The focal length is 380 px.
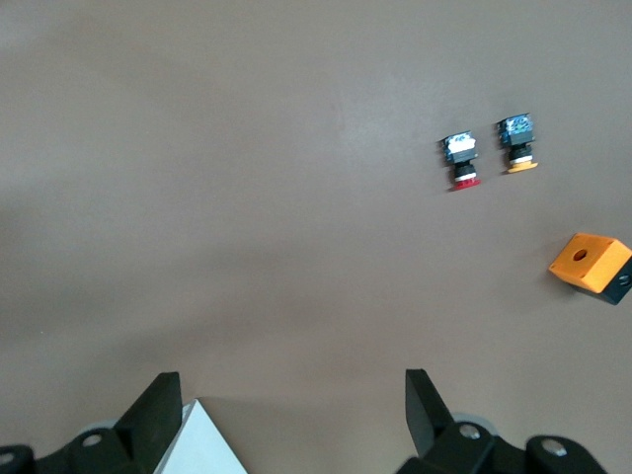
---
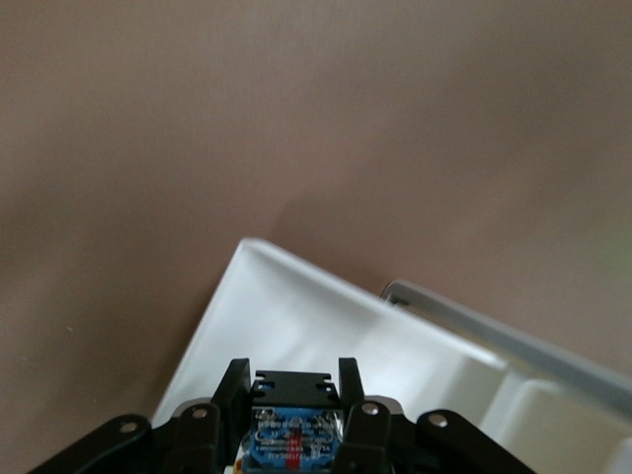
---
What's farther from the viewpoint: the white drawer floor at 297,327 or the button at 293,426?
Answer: white drawer floor
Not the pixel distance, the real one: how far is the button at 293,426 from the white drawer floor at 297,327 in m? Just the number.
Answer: 0.183
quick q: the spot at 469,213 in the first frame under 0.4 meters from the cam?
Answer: no
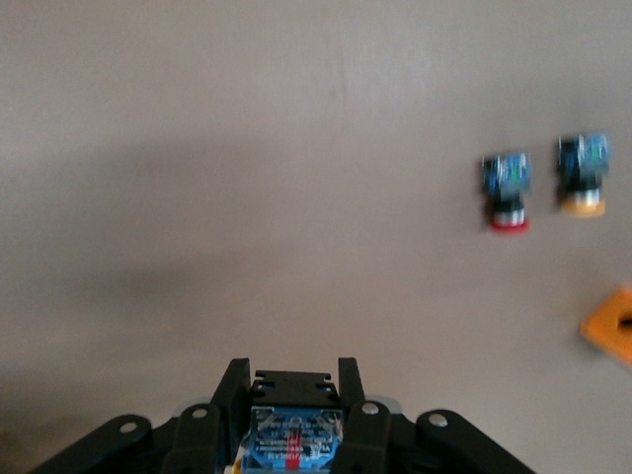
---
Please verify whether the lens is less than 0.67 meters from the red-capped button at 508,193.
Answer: yes
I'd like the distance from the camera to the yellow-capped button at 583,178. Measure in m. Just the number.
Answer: 0.377
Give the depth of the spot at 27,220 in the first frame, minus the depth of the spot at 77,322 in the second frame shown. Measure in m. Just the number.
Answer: 0.275
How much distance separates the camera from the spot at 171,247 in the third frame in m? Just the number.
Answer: 0.359
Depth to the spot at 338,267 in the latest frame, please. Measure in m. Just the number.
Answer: 0.392
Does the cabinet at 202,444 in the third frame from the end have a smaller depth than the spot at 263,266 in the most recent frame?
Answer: no
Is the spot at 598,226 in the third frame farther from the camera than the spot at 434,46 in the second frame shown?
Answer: yes
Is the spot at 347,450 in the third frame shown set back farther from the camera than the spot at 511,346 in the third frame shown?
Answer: no
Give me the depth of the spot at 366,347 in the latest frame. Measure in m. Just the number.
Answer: 0.427
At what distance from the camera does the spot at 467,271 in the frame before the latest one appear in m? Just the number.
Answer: 0.353
